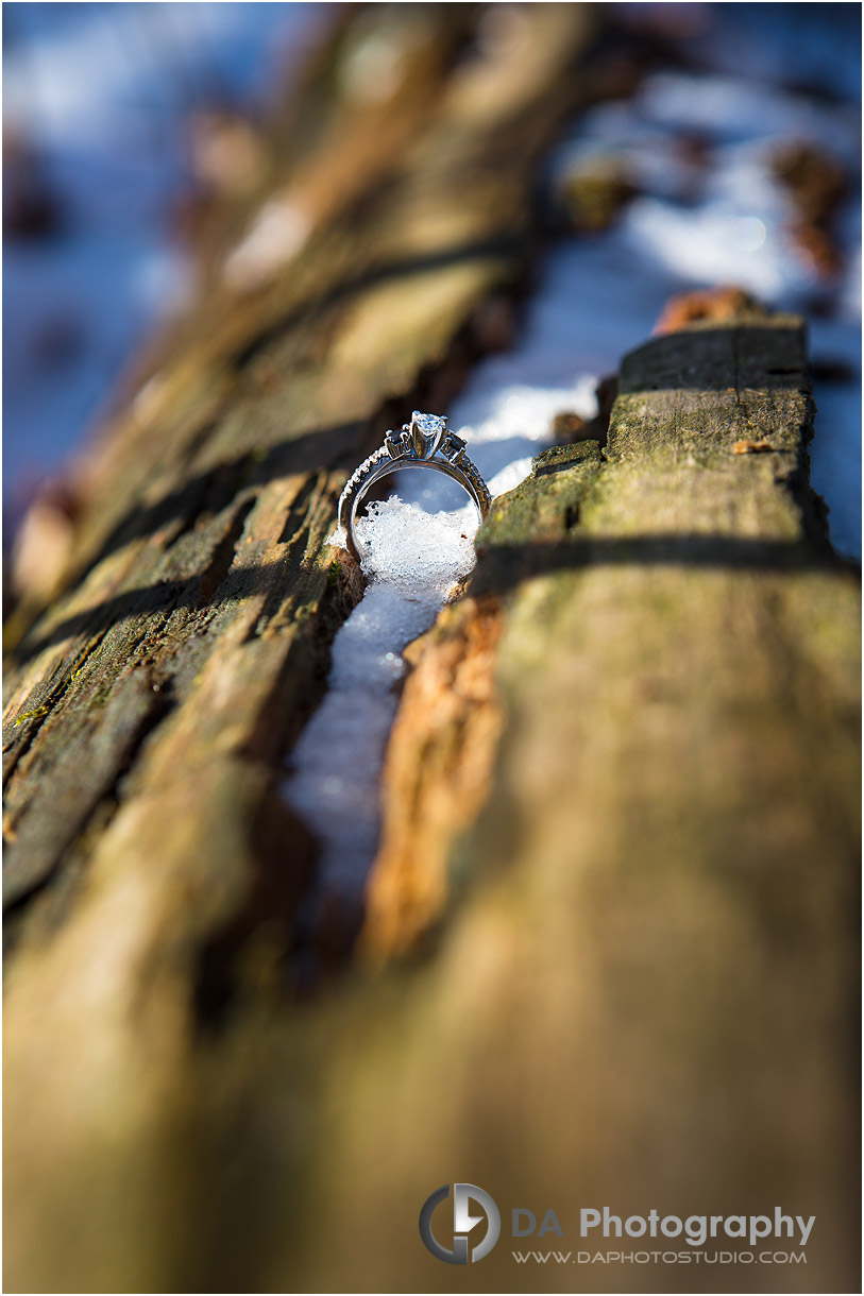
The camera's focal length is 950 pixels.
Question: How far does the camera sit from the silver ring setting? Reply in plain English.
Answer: The distance between the lens and the silver ring setting is 132 millimetres.

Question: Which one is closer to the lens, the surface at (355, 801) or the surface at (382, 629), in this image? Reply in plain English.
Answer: From the camera's viewpoint, the closer of the surface at (355, 801) and the surface at (382, 629) is the surface at (355, 801).

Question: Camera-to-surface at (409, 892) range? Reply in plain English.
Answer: The surface at (409, 892) appears at a camera distance of 89 millimetres.

